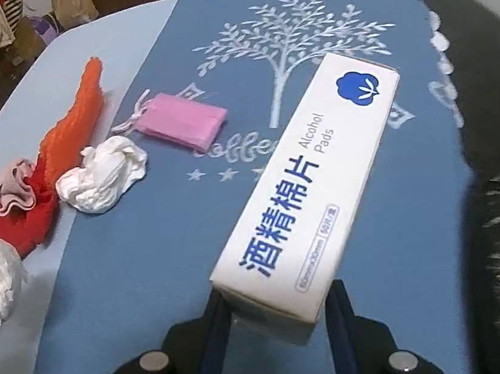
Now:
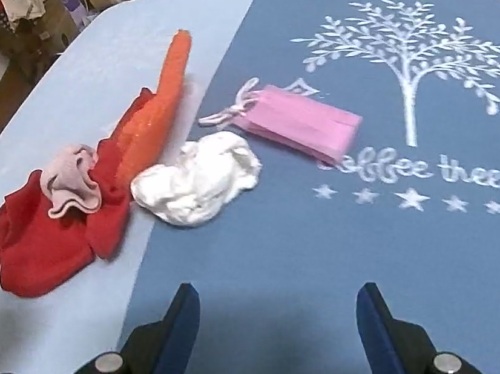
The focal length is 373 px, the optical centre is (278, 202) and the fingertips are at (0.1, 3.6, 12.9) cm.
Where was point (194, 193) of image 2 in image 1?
[95, 186]
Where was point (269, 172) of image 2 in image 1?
[156, 164]
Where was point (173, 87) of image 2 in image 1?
[83, 105]
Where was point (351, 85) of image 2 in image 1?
[233, 82]
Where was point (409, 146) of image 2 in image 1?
[271, 128]
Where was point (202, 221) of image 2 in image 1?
[105, 208]
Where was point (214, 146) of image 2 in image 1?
[107, 148]
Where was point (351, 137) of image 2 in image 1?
[217, 128]
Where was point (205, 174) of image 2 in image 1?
[100, 171]
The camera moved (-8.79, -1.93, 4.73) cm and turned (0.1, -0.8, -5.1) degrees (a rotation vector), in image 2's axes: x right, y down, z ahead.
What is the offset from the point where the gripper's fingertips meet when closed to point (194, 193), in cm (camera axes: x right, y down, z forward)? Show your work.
In image 1: (95, 186)
Lens distortion: too large to triangulate
Depth by eye ~ 21.9 cm
Right of the camera = (x - centre x) * depth / focal length = (194 - 278) * 21.9 / 373 = -4.9 cm
Down from the camera = (y - centre y) * depth / focal length = (193 - 202) * 21.9 / 373 = -0.5 cm
From the fingertips = (right, down, depth) - fingertips = (-4.9, -0.5, 21.9) - (0.1, 3.6, 12.9) = (-5.0, -4.1, 9.0) cm
Between the fingers? no
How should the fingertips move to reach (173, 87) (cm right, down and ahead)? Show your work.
In image 1: (83, 105)
Lens distortion: too large to triangulate
Depth by eye ~ 24.0 cm
Right of the camera ~ -7.2 cm
Down from the camera ~ -8.0 cm
From the fingertips = (right, down, depth) - fingertips = (-7.2, -8.0, 24.0) - (0.1, 3.6, 12.9) = (-7.3, -11.6, 11.1) cm
Between the fingers? no
